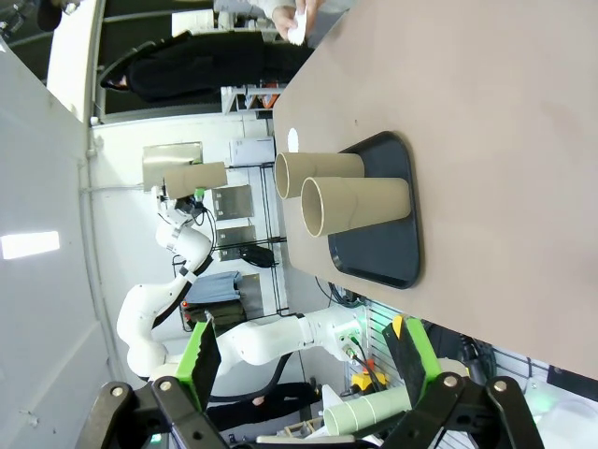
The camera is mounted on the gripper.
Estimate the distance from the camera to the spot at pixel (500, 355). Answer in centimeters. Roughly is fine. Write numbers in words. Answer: Fifty-two centimetres.
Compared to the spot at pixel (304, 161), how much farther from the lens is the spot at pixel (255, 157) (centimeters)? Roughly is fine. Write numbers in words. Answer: Three hundred seventy-two centimetres.
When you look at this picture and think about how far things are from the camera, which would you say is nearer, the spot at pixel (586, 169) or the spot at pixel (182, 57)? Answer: The spot at pixel (586, 169).
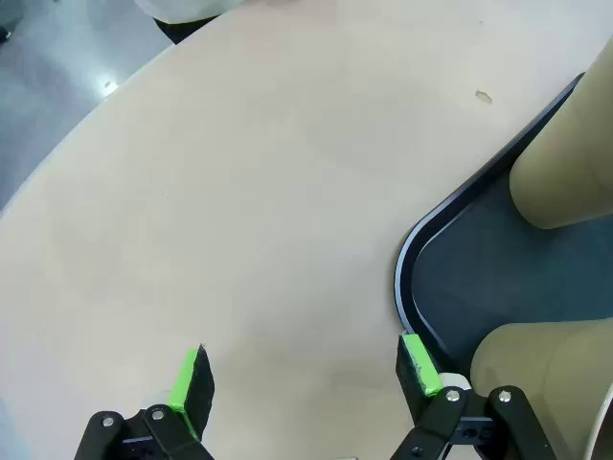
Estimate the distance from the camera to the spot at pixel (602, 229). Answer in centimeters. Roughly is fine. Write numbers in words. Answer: Twenty-two centimetres.
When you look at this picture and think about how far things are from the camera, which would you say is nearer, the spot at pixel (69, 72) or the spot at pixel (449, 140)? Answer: The spot at pixel (449, 140).
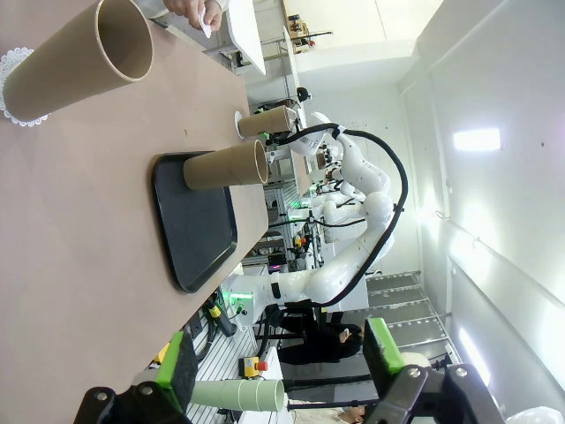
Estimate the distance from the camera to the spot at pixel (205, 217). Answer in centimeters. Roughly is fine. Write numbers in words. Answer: Seventy centimetres.
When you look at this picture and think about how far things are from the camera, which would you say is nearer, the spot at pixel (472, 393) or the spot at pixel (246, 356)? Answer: The spot at pixel (472, 393).
